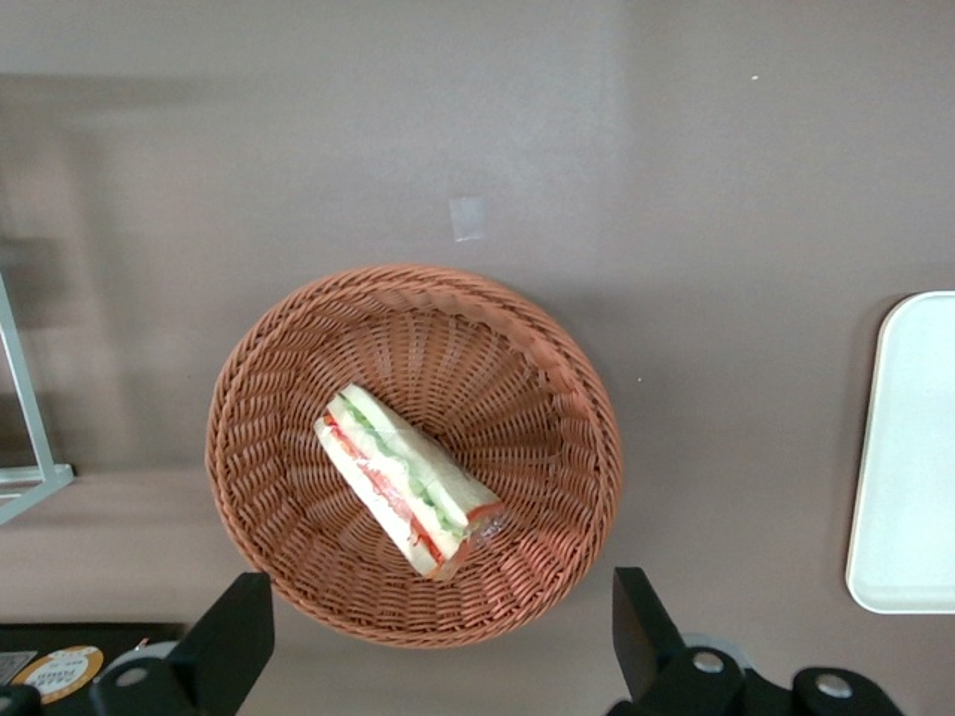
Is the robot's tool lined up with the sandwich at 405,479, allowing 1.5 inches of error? no
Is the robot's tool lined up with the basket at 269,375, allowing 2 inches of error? no
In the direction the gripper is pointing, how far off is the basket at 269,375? approx. 260 millimeters
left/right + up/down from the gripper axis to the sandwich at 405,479 36 millimeters to the left and 53 millimeters down
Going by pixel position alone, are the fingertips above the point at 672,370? no
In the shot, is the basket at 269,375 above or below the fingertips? above
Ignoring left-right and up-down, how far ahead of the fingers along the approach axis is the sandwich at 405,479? approx. 200 millimeters
